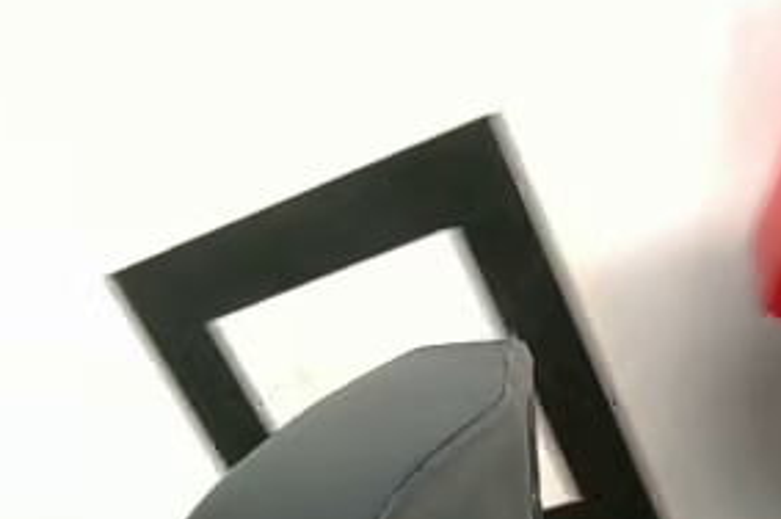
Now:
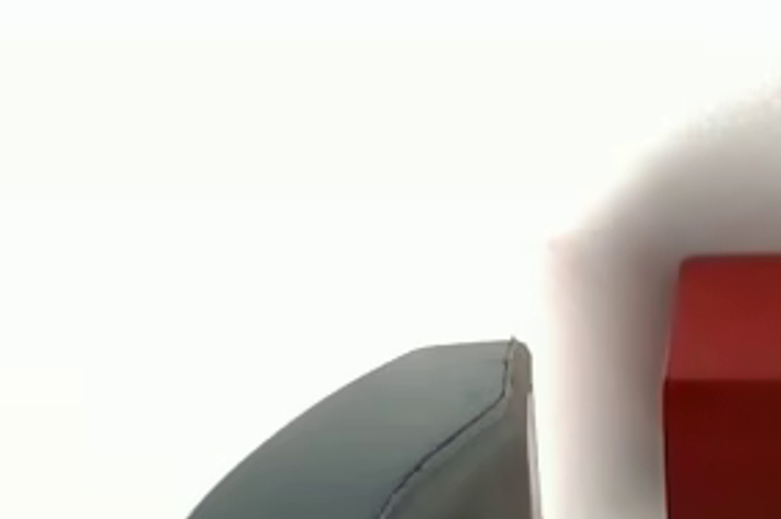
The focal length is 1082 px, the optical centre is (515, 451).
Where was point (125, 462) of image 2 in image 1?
[212, 87]
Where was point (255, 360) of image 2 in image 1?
[399, 18]
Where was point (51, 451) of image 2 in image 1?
[136, 52]
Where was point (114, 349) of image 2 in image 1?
out of view
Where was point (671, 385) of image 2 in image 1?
out of view
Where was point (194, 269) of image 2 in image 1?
out of view
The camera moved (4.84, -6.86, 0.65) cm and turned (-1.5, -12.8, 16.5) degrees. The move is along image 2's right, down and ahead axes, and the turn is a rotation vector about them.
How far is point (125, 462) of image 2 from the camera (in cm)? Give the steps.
Same point in image 1: (212, 87)
Lens distortion: small
Without the rotation = (212, 87) rotated by (1.5, 12.8, -16.5) degrees = (367, 137)
Parallax in y = 137 - 462 = -325 px
Pixels from centre = 137 - 451 = -314 px
Depth = (focal length * move down - pixels from centre * move ahead) / parallax = (1082 * (-6.86) - (-314) * 0.65) / (-325) = (-7422.52 - (-204.1)) / (-325) = -7218.42 / (-325) = 22.2 cm
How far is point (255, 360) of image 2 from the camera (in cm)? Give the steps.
Same point in image 1: (399, 18)
Lens distortion: small
Without the rotation = (399, 18) rotated by (1.5, 12.8, -16.5) degrees = (516, 7)
Parallax in y = 7 - 360 = -353 px
Pixels from centre = 7 - 451 = -444 px
Depth = (focal length * move down - pixels from centre * move ahead) / parallax = (1082 * (-6.86) - (-444) * 0.65) / (-353) = (-7422.52 - (-288.6)) / (-353) = -7133.92 / (-353) = 20.2 cm
